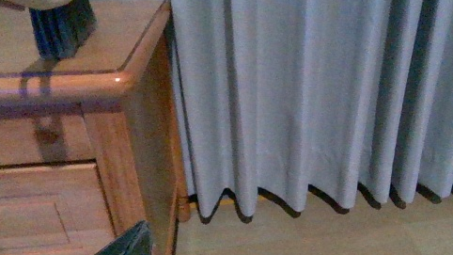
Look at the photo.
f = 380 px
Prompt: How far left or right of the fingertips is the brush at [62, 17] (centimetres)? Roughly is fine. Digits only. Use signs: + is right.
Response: -24

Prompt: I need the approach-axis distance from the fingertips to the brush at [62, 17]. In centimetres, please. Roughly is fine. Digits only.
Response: 35

